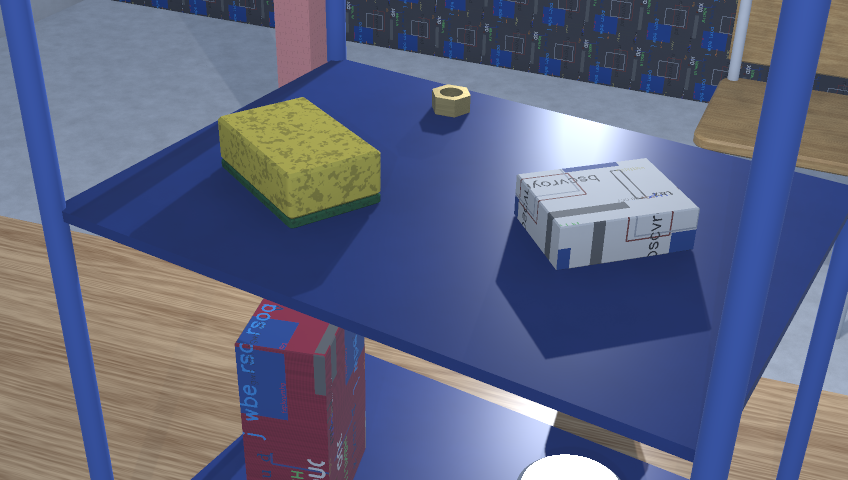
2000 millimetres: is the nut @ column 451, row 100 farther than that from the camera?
no
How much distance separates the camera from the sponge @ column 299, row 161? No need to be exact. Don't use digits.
six hundred thirty-four millimetres
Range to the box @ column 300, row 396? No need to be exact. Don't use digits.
seven hundred fifty-two millimetres
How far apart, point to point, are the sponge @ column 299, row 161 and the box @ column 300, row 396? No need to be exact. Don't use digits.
one hundred ninety-six millimetres
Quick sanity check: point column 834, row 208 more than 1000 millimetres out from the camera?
no
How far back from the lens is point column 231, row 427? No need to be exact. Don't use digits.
nine hundred thirty millimetres
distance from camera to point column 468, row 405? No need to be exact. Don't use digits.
nine hundred forty-nine millimetres
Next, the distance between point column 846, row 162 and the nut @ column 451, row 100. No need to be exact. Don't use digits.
one thousand eight hundred seventy-five millimetres
